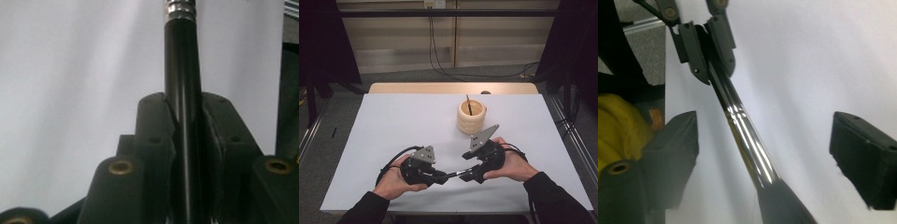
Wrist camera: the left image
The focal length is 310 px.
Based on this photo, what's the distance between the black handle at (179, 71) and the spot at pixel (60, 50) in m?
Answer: 0.13m
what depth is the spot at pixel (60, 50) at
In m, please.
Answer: 0.20m
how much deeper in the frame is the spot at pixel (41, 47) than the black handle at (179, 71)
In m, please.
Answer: 0.10m
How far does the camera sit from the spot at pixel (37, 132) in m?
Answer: 0.17m
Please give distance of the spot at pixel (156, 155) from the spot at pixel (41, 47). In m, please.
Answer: 0.15m
